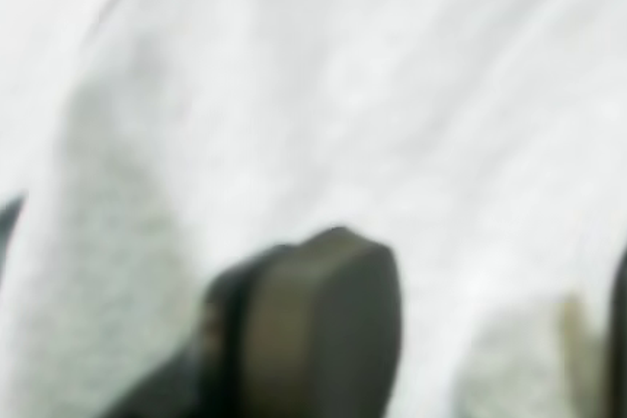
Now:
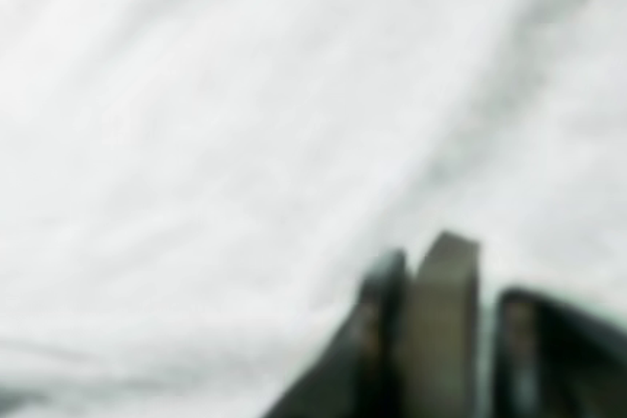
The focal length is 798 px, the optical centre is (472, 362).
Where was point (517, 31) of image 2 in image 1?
out of view
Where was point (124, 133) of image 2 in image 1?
out of view
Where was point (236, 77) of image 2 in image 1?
out of view
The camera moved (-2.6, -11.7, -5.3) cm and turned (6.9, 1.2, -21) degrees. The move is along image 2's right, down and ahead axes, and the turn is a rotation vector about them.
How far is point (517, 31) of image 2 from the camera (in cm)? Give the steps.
Same point in image 1: out of view, so can't triangulate
Depth ~ 20.7 cm
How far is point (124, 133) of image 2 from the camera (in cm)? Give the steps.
Same point in image 1: out of view, so can't triangulate
Depth ~ 28.8 cm
